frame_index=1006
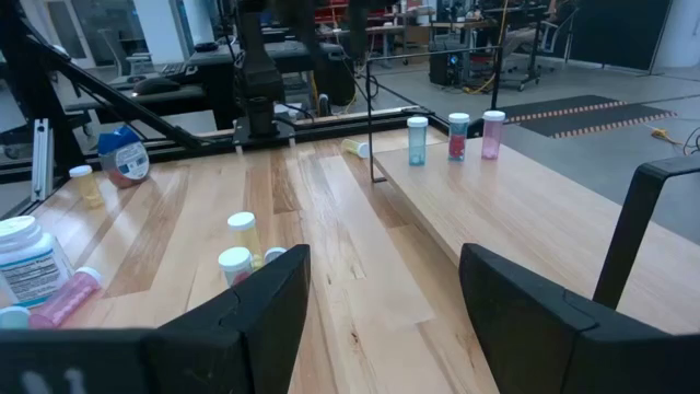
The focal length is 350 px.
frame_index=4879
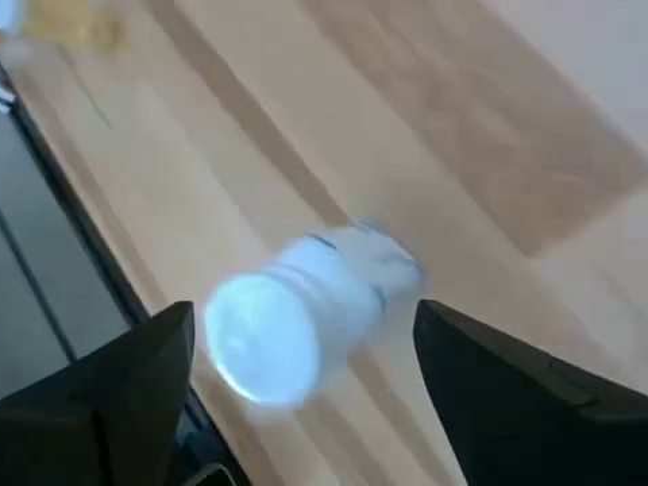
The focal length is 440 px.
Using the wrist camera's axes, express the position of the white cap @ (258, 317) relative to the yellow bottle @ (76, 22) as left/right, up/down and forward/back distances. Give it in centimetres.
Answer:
Right 10.3 cm, then down 14.4 cm, then back 11.9 cm
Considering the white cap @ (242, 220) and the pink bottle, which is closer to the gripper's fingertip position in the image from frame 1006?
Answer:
The white cap
